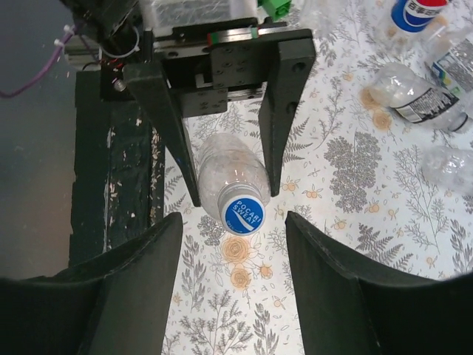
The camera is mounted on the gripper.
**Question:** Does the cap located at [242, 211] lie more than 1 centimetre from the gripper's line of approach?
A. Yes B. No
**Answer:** A. Yes

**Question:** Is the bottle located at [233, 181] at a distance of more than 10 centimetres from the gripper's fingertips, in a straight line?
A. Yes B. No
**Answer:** B. No

